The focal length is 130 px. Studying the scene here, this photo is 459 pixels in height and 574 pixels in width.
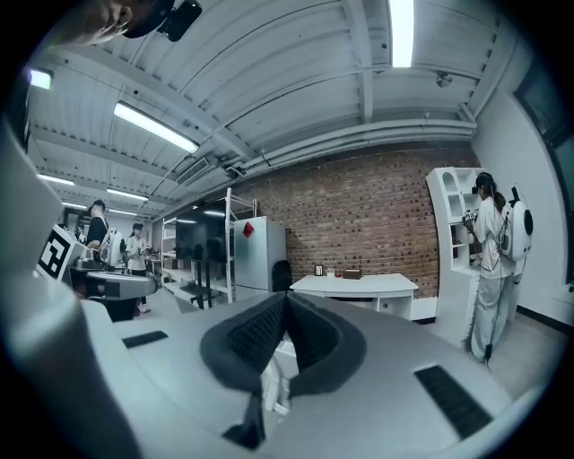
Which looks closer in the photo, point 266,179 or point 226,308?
point 226,308

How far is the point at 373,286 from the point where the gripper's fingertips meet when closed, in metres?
1.375

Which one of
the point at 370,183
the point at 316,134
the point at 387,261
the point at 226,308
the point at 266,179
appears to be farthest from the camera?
the point at 266,179

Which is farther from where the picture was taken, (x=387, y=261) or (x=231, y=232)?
(x=231, y=232)

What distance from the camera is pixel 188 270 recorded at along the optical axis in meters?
3.207

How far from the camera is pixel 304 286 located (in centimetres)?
133.4

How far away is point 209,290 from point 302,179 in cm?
205.2

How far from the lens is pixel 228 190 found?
69.69 inches

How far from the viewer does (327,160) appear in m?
1.880

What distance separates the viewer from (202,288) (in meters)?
1.523

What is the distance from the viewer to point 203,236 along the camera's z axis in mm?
1509

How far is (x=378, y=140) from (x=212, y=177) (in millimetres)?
2895

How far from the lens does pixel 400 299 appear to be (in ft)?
3.426

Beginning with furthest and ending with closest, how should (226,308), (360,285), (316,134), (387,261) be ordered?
1. (316,134)
2. (387,261)
3. (360,285)
4. (226,308)

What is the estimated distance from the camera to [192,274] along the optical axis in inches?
81.77

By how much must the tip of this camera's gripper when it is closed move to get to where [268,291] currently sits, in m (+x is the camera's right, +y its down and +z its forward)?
(-0.179, 0.657, 1.293)

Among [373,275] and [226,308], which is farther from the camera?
[373,275]

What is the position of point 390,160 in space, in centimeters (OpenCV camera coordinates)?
(144.1, -92.6, 146.5)

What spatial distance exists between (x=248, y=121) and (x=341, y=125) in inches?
53.38

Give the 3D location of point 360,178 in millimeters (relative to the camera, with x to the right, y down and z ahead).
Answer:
(1015, -662, 1647)

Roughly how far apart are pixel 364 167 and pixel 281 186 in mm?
1304

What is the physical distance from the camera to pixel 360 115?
1391mm

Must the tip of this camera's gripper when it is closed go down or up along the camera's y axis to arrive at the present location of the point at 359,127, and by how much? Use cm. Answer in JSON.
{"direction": "up", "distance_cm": 125.3}

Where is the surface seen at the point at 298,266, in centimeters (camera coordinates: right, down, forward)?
(18.5, 57.3, 191.7)

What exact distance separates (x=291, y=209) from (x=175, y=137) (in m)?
1.899

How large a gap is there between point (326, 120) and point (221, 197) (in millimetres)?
2519

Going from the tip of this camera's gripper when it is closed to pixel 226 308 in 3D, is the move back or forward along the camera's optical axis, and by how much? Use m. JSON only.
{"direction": "back", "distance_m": 0.034}
